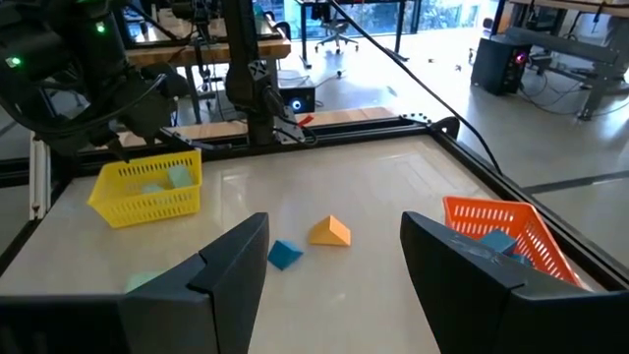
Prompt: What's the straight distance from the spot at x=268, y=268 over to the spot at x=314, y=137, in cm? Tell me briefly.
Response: Roughly 33.0 cm in a straight line.

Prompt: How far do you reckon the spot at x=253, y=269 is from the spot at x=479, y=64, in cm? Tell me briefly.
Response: Just about 371.7 cm.

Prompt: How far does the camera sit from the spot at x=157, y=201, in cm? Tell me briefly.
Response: Roughly 45.7 cm from the viewpoint.

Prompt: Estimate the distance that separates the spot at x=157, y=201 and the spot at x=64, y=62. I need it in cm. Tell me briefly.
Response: The distance is about 20.8 cm.

